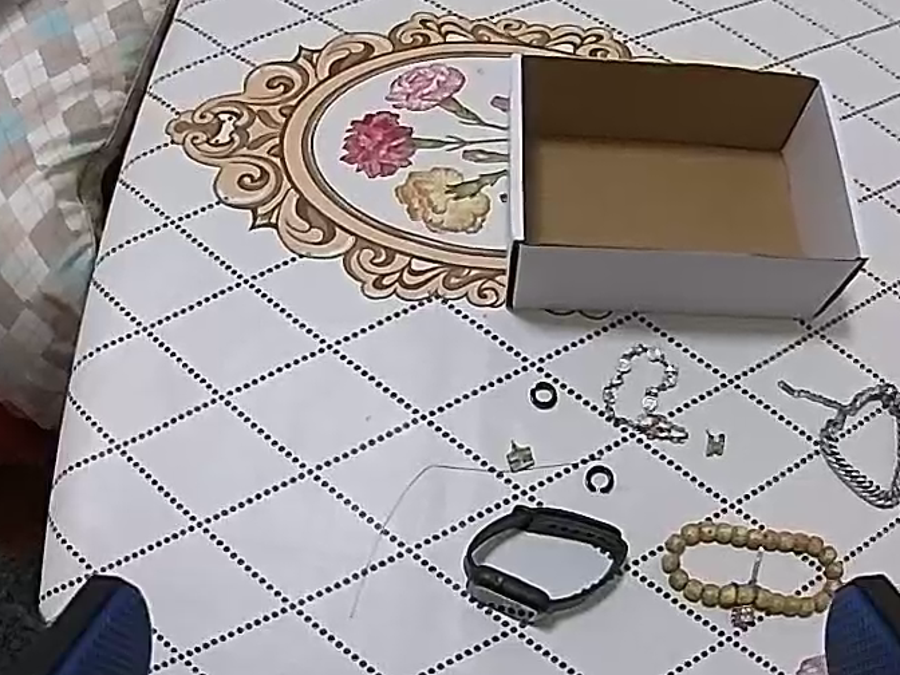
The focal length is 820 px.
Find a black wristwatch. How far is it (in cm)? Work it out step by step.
Position in the image: (493, 588)
Endpoints: (468, 546), (612, 582)
Size in the image = √((612 - 468)² + (582 - 546)²) = 148 px
Physical size ≈ 7.2 cm
Distance from the camera = focal length · physical size / size in the image = 820 · 7.2 / 148 = 39.9 cm
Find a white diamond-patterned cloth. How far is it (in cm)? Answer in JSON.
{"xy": [300, 401], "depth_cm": 41.5}
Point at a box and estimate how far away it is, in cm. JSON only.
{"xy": [664, 189], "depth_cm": 46.9}
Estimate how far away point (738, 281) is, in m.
0.403
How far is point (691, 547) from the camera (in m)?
0.391
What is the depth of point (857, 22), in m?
0.540
